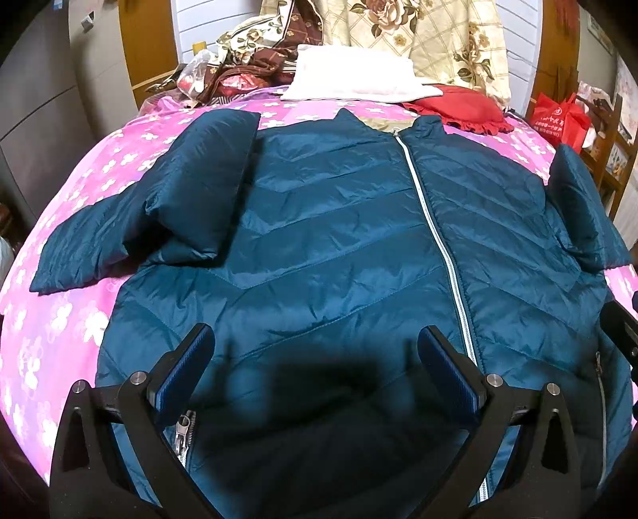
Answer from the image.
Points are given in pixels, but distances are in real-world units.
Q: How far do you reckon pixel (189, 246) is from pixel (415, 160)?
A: Measured point to point, pixel (189, 246) and pixel (415, 160) are 0.278 m apart.
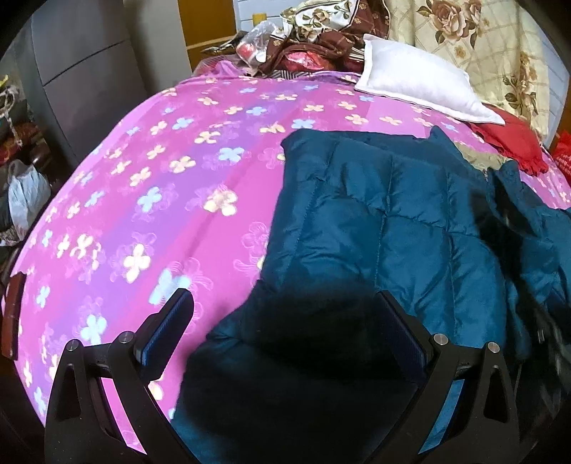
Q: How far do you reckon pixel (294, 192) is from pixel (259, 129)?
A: Measured point to point, pixel (294, 192) and pixel (259, 129) are 0.210 m apart.
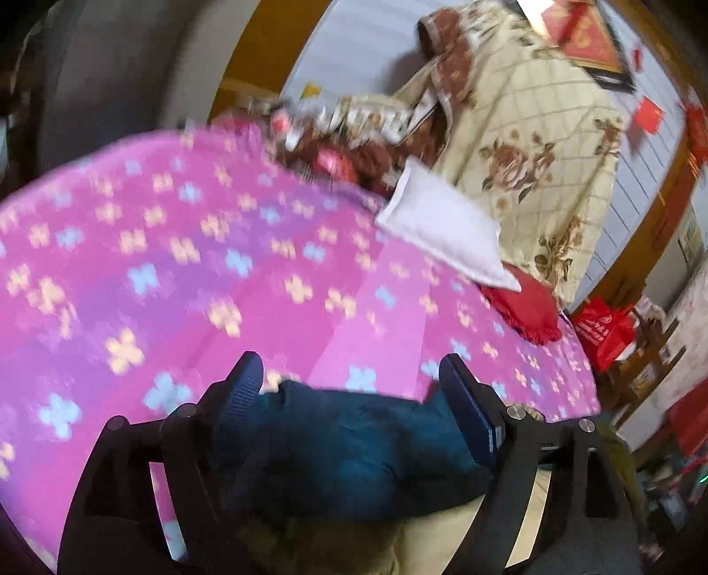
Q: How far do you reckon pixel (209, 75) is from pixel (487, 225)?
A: Measured point to point, pixel (209, 75) and pixel (487, 225) are 1.381 m apart.
